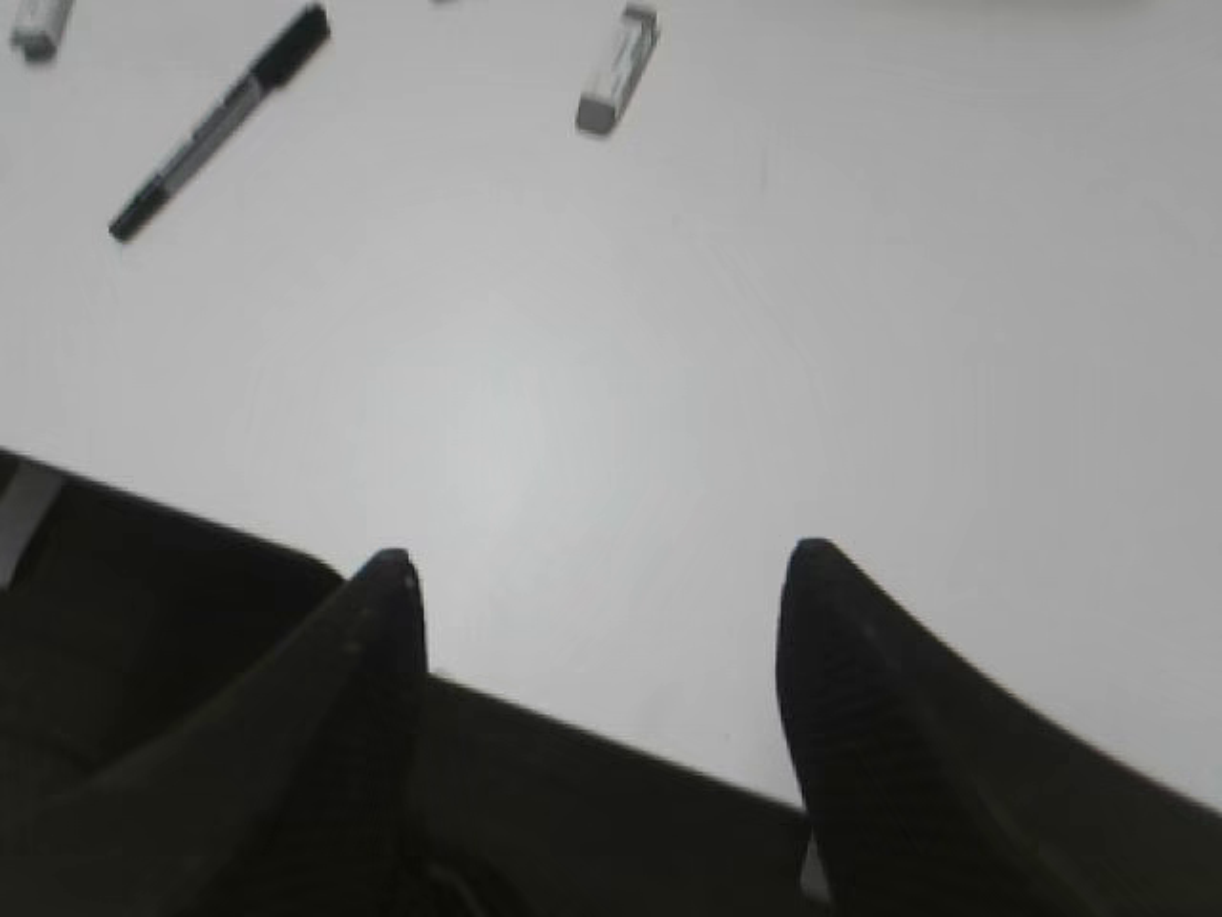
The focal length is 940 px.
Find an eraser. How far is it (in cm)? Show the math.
Location: (615, 65)
Edge pixels: (600, 61), (641, 81)
Span in the image = sqrt((641 - 600)^2 + (81 - 61)^2) = 46 px
True span: about 2.0 cm
Depth = focal length * true span / span in the image = 940 * 2.0 / 46 = 40.9 cm
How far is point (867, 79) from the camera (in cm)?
42.0
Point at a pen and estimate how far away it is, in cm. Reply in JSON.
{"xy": [220, 119], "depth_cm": 41.1}
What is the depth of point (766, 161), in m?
0.405
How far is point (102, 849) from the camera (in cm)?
6.1
